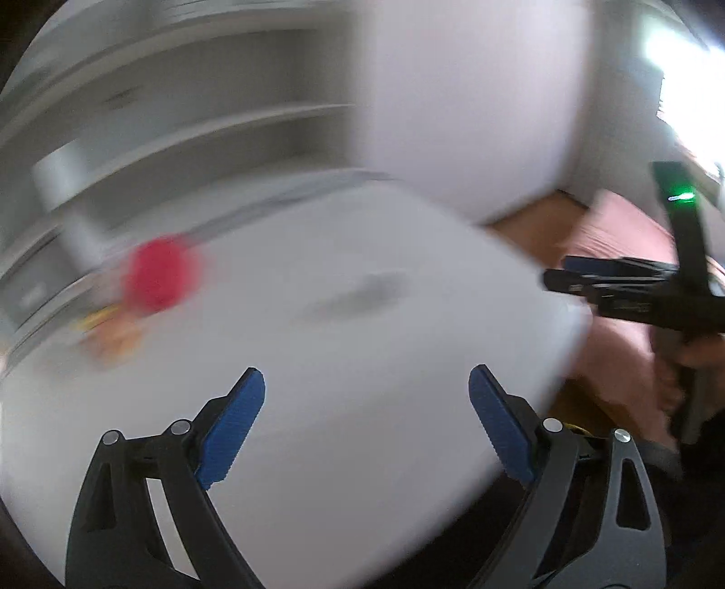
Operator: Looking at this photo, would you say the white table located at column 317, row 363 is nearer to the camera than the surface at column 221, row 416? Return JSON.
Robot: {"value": false}
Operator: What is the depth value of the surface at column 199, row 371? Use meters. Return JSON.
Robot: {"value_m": 0.195}
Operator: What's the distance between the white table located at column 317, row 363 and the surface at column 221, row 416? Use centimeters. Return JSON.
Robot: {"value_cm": 14.0}
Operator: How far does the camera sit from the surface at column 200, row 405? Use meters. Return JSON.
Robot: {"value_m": 0.175}
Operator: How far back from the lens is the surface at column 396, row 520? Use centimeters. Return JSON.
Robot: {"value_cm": 13.2}
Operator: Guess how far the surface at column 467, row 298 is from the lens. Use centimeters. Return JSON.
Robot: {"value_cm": 26.4}
